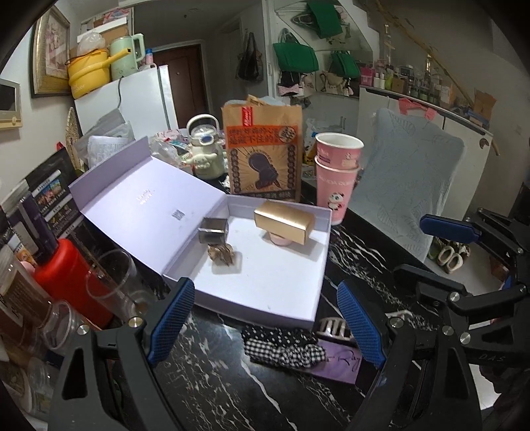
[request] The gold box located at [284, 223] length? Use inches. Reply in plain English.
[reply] The longest side of the gold box located at [284, 223] is approximately 4.2 in.
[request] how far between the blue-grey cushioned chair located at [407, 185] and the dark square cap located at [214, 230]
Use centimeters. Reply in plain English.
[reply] The distance from the blue-grey cushioned chair located at [407, 185] to the dark square cap located at [214, 230] is 80.1 cm.
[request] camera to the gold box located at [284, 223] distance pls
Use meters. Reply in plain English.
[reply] The gold box located at [284, 223] is at a depth of 0.340 m.
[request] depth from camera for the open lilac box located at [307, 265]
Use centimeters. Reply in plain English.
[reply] The depth of the open lilac box located at [307, 265] is 34.1 cm.
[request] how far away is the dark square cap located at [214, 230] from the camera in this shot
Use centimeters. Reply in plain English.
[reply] The z-distance from the camera to the dark square cap located at [214, 230] is 31.4 cm.
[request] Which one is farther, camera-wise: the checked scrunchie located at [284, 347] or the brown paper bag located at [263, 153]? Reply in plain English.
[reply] Between the checked scrunchie located at [284, 347] and the brown paper bag located at [263, 153], the one lying at greater depth is the brown paper bag.
